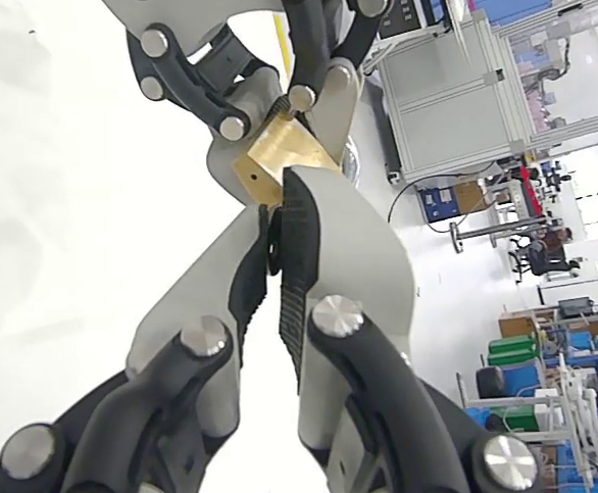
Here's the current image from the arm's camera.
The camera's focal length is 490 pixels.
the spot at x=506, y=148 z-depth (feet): 10.2
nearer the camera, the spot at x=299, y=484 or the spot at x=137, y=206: spot at x=137, y=206
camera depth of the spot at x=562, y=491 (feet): 9.7
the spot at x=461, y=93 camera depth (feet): 10.4
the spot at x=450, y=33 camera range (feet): 10.4
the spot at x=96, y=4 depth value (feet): 1.1
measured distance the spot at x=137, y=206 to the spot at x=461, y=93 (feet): 10.6
